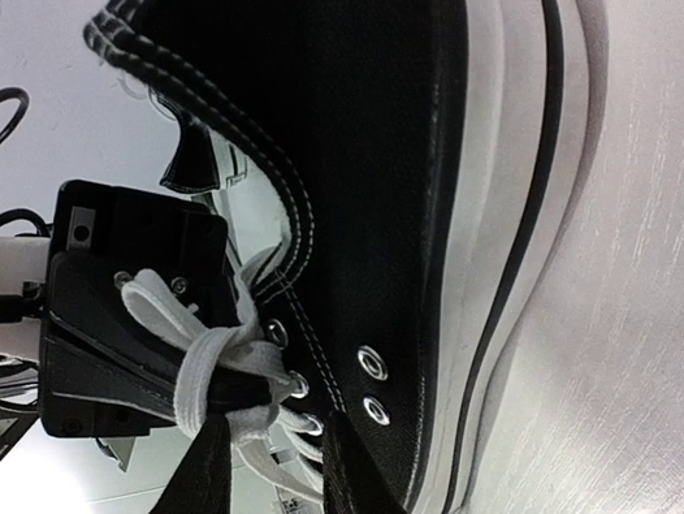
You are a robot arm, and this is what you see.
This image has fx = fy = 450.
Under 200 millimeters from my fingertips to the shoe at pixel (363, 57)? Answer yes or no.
Yes
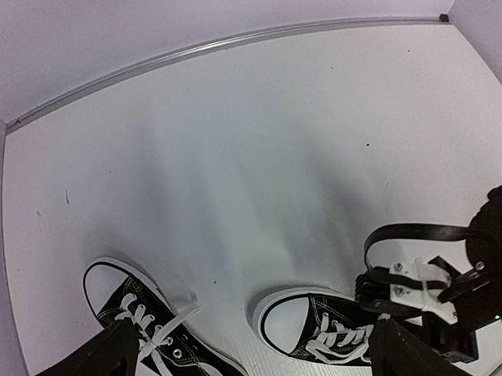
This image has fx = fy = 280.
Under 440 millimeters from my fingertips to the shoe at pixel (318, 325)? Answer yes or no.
Yes
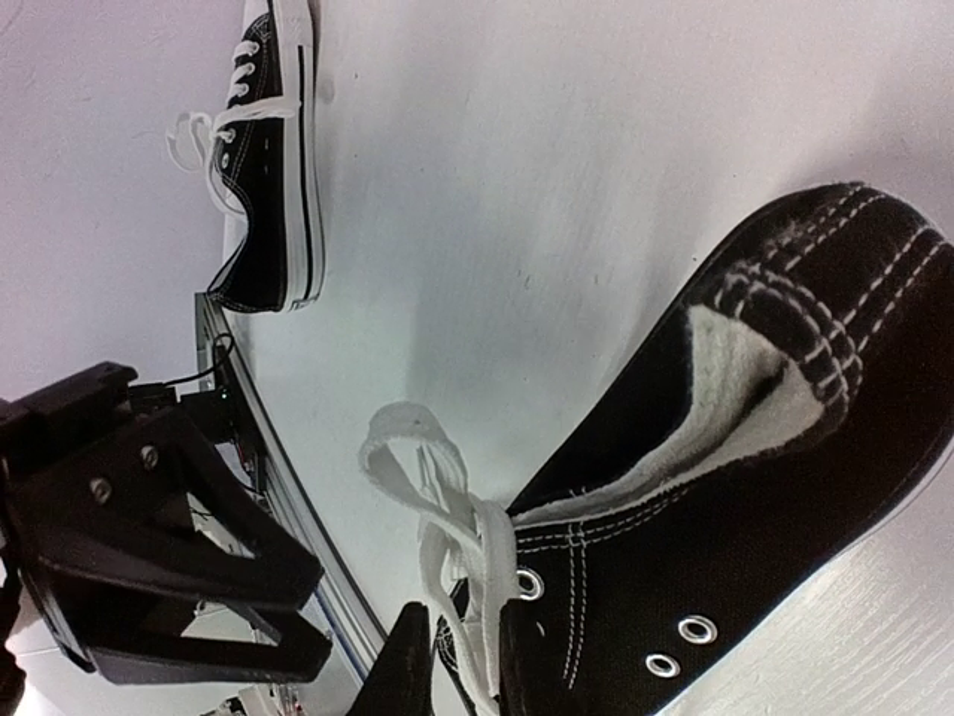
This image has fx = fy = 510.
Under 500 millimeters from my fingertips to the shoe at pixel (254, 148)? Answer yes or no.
Yes
